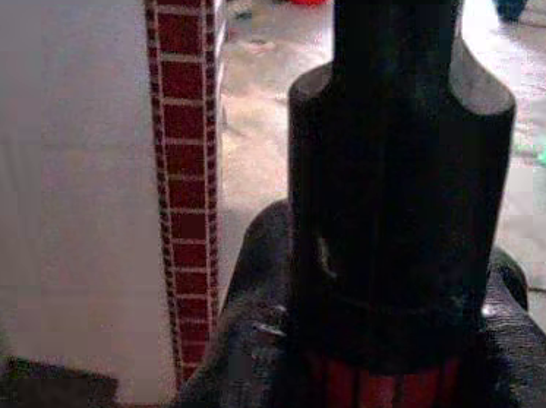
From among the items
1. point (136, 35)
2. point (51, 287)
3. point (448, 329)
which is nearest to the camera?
point (448, 329)

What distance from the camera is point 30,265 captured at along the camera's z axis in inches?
33.36

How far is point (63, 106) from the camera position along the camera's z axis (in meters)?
0.704

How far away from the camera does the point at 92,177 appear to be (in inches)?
29.86

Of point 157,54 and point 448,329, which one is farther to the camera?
point 157,54

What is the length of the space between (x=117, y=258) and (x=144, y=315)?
0.111m

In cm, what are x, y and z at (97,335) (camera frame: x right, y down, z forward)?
(-26.7, 20.2, 92.3)

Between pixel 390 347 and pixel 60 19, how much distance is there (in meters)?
0.659

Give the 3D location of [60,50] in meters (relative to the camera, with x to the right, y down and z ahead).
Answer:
(-0.221, -0.159, 0.667)

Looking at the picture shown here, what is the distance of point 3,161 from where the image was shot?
753 millimetres

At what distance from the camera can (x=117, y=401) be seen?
1.009m

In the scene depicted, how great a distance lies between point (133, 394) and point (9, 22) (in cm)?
61.1

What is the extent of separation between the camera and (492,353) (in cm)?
6.9

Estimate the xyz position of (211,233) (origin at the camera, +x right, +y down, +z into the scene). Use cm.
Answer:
(-8.0, 4.0, 80.1)

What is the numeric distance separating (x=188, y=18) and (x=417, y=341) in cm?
61.9

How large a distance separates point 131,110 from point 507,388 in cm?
67.5

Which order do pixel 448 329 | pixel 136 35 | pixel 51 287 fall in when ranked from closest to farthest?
1. pixel 448 329
2. pixel 136 35
3. pixel 51 287

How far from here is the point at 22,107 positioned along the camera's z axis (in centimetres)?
71.0

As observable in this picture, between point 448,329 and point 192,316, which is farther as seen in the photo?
point 192,316

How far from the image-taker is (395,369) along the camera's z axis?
6.5 centimetres

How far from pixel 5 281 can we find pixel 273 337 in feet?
2.901

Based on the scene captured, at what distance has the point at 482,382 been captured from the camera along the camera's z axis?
0.222 feet

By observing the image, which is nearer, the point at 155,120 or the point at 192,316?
the point at 155,120
